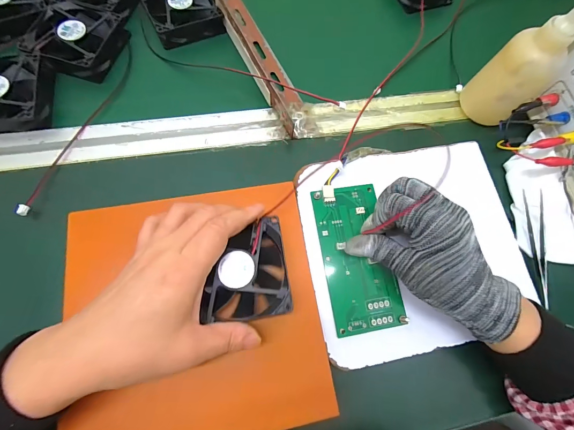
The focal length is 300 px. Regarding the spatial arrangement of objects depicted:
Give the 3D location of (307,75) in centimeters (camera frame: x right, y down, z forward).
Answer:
(4.0, -25.9, 54.7)

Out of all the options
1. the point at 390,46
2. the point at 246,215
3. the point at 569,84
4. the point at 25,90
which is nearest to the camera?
the point at 246,215

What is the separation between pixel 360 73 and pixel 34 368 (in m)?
0.574

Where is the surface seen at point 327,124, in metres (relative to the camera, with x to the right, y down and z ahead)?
(0.047, -0.105, 0.341)

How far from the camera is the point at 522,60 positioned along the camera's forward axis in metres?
0.273

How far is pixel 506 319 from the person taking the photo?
219 mm

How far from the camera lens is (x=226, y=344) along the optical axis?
0.726 ft

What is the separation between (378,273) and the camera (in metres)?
0.275

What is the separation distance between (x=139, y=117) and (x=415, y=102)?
0.332 meters

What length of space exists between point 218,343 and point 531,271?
29.6 centimetres

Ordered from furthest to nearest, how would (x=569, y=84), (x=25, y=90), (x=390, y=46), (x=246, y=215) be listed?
(x=390, y=46) → (x=25, y=90) → (x=569, y=84) → (x=246, y=215)

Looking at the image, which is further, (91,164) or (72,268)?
(91,164)

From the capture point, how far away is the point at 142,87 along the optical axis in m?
0.355

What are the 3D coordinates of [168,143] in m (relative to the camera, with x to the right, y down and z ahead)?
(-0.125, -0.077, 0.325)

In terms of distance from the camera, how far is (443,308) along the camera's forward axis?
0.752 ft

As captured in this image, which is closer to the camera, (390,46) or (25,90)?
(25,90)

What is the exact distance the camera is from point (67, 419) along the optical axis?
0.231 meters

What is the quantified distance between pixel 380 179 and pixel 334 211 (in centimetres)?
6.2

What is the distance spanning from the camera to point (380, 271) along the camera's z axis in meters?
0.275

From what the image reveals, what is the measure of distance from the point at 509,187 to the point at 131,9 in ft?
1.604

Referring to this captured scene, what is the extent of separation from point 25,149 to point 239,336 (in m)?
0.294

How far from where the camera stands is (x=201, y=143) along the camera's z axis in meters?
0.327
